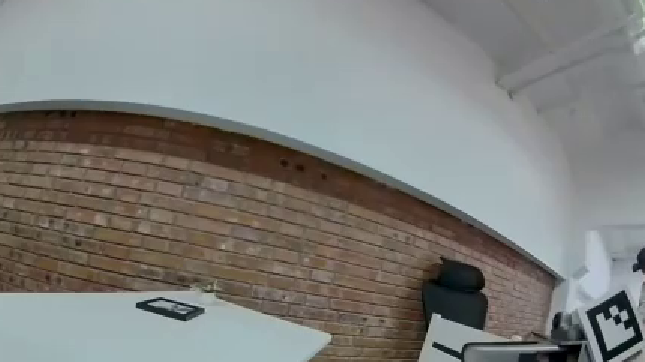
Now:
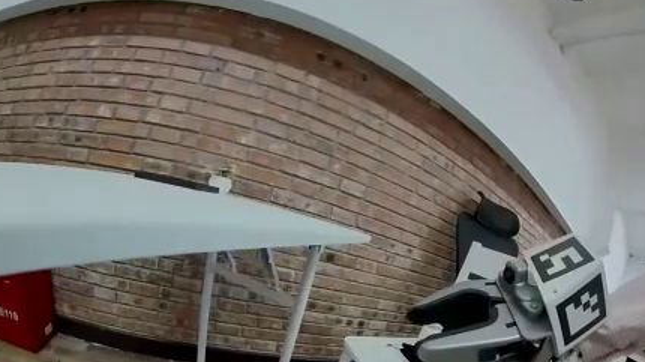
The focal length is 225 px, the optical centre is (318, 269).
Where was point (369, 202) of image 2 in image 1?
[339, 285]
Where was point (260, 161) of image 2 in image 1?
[239, 264]
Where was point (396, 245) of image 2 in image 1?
[368, 318]
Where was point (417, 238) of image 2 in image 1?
[387, 308]
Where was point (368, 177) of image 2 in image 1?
[335, 265]
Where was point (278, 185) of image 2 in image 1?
[256, 282]
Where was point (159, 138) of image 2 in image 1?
[151, 248]
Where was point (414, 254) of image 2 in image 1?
[387, 323]
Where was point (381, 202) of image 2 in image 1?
[350, 283]
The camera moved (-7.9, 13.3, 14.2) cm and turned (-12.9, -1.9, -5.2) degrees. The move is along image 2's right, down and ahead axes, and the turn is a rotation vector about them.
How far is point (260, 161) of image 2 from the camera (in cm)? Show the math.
Same point in image 1: (239, 264)
Lens distortion: too large to triangulate
Depth by eye ≈ 75.0 cm
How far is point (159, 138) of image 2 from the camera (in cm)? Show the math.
Same point in image 1: (151, 248)
Lens distortion: too large to triangulate
Depth by eye ≈ 62.6 cm
